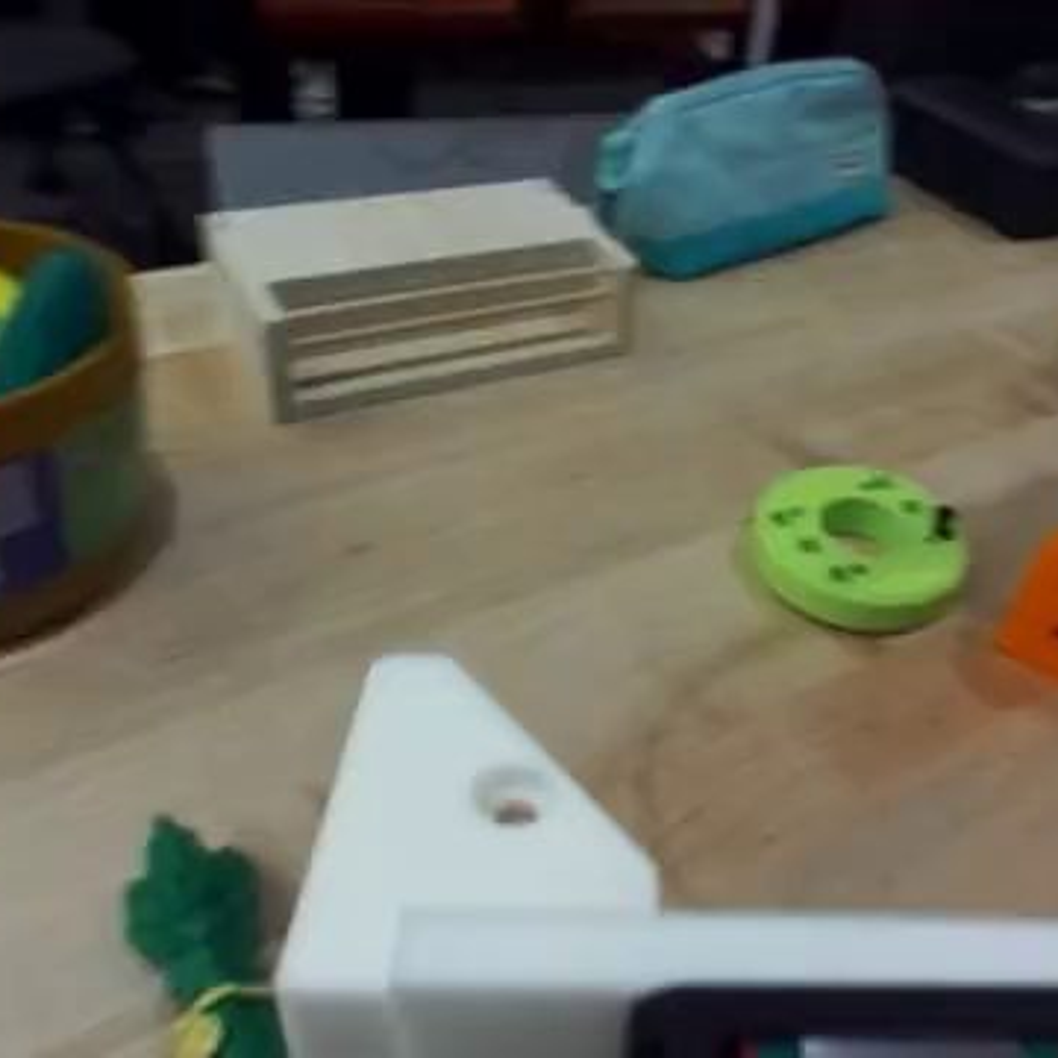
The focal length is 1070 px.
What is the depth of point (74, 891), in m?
0.302
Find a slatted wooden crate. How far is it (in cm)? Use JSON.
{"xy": [407, 295], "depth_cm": 50.9}
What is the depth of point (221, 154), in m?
1.449
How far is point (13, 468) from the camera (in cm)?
32.6
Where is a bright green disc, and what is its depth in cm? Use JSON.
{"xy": [856, 542], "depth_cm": 45.9}
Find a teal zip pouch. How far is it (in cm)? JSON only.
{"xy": [745, 160], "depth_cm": 63.7}
